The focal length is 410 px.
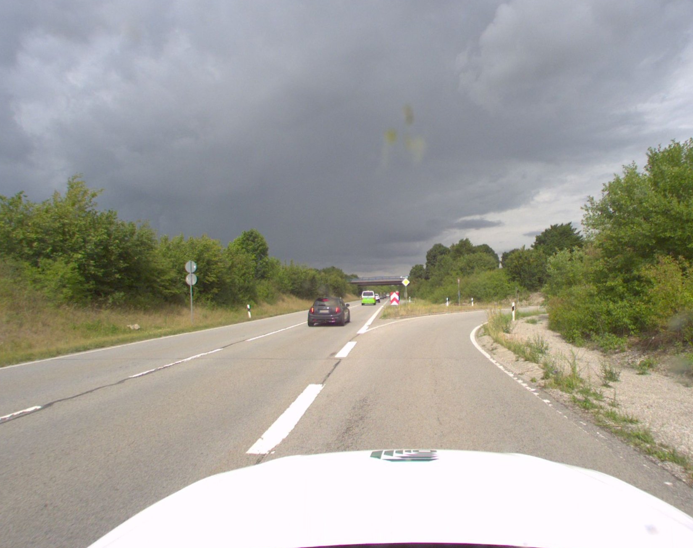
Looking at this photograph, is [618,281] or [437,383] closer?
[437,383]

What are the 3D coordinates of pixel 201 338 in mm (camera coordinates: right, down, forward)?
(-5096, 2327, 15445)

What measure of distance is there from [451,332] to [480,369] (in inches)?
302

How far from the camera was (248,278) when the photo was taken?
3992 cm

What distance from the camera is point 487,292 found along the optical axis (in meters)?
46.5

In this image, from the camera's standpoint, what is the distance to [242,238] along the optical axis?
153ft

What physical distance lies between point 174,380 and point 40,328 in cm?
1191

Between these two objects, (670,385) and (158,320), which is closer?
(670,385)

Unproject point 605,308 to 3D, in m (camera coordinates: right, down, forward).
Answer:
(7.49, 0.98, 10.84)

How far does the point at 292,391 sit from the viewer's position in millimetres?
6439

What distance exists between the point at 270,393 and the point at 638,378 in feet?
22.6

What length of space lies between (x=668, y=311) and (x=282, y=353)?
9.26 m

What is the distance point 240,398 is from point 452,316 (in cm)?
2002

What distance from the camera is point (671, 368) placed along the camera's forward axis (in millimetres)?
7499

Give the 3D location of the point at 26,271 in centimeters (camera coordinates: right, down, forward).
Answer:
(-1297, -5, 1874)

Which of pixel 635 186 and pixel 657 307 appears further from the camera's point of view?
pixel 635 186

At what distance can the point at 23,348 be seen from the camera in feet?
47.4

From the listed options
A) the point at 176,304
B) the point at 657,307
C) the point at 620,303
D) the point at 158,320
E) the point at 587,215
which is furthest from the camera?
the point at 176,304

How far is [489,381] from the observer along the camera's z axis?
259 inches

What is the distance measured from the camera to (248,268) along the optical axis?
130 feet

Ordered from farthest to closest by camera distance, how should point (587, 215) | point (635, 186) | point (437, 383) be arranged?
point (587, 215)
point (635, 186)
point (437, 383)

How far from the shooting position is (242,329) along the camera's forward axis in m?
19.0

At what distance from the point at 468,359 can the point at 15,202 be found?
20.6 meters
